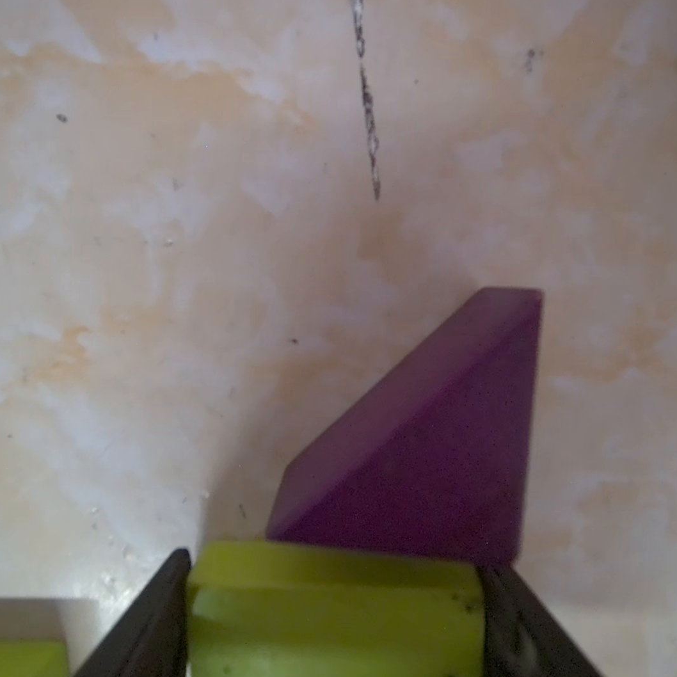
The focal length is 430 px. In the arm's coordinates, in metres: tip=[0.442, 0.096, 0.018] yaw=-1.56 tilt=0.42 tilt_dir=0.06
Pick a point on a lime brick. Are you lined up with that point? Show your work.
Lime brick: pixel (333, 641)
Going straight down, the gripper lands at: (321, 580)
Gap right in the image ≈ 0.003 m
Gap up in the image ≈ -0.006 m
Image right, in the arm's axes = (cos(yaw), sin(yaw)) = (cos(-1.56), sin(-1.56)) = (0.011, -1.000)
Image up, in the arm's axes = (-sin(yaw), cos(yaw)) = (1.000, 0.011)
Move = gap right × image right + gap up × image up = 0.003 × (0.011, -1.000) + (-0.006) × (1.000, 0.011) = (-0.006, -0.003) m
New position = tip + move = (0.442, 0.096) + (-0.006, -0.003) = (0.436, 0.093) m
Length of the move = √((-0.006)² + (-0.003)²) = 0.007 m
Lined up (within 0.02 m)? 0.007 < 0.02, so yes
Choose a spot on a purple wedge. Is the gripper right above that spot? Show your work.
Purple wedge: pixel (427, 450)
Going straight down, the gripper lands at: (321, 580)
Gap right in the image ≈ 0.017 m
Gap up in the image ≈ 0.035 m
Image right, in the arm's axes = (cos(yaw), sin(yaw)) = (cos(-1.56), sin(-1.56)) = (0.011, -1.000)
Image up, in the arm's axes = (-sin(yaw), cos(yaw)) = (1.000, 0.011)
Move = gap right × image right + gap up × image up = 0.017 × (0.011, -1.000) + 0.035 × (1.000, 0.011) = (0.035, -0.017) m
New position = tip + move = (0.442, 0.096) + (0.035, -0.017) = (0.477, 0.079) m
Length of the move = √(0.035² + (-0.017)²) = 0.039 m
Lined up (within 0.02 m)? 0.039 ≥ 0.02, so no
